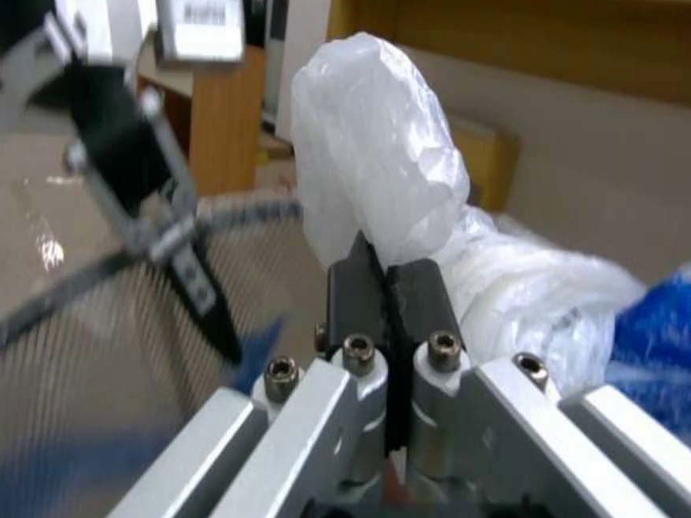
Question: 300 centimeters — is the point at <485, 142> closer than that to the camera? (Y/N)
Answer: Y

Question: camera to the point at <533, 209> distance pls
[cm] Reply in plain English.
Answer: From the viewpoint of this photo, the point at <533, 209> is 137.0 centimeters away.

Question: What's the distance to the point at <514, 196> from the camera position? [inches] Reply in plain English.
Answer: The depth of the point at <514, 196> is 55.7 inches.

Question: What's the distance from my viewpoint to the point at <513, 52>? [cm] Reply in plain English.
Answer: The point at <513, 52> lies at roughly 132.6 centimeters from the camera.

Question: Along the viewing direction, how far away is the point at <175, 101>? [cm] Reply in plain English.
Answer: Seen from the camera, the point at <175, 101> lies at a depth of 149.8 centimeters.

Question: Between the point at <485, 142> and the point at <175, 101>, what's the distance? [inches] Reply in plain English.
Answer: The Euclidean distance from the point at <485, 142> to the point at <175, 101> measures 45.6 inches.

